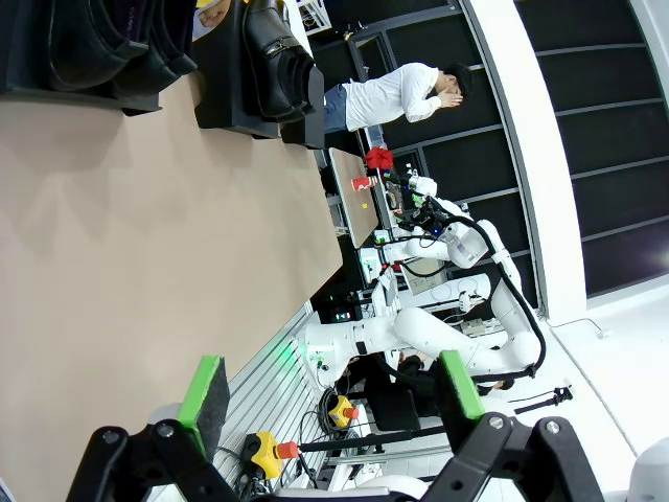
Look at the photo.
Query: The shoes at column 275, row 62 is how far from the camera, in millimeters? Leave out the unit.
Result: 572
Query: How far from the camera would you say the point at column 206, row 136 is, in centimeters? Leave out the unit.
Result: 60.0
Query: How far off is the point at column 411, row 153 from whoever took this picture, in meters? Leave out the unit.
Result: 4.130
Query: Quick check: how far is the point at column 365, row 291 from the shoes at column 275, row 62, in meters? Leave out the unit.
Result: 1.702
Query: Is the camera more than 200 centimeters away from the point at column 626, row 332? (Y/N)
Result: Y
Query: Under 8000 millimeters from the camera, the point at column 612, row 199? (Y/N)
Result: Y
